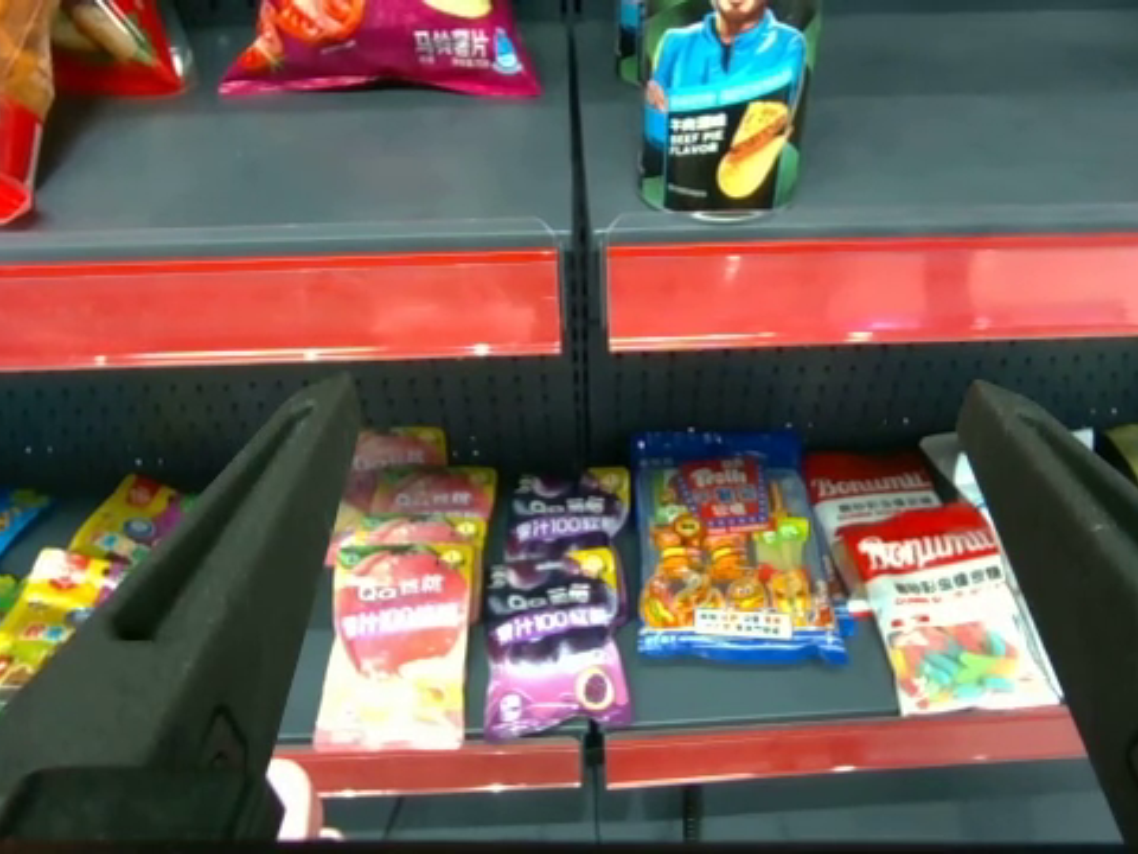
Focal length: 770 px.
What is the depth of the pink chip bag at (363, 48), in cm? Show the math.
True size ~ 14.7 cm
Opposite edges: (247, 48), (522, 48)
Apparent size = 522 - 247 = 275 px
Distance from the camera = focal length * true size / apparent size = 770 * 14.7 / 275 = 41.2 cm
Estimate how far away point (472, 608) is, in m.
0.64
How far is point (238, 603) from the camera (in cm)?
8.2
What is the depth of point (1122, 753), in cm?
8.8
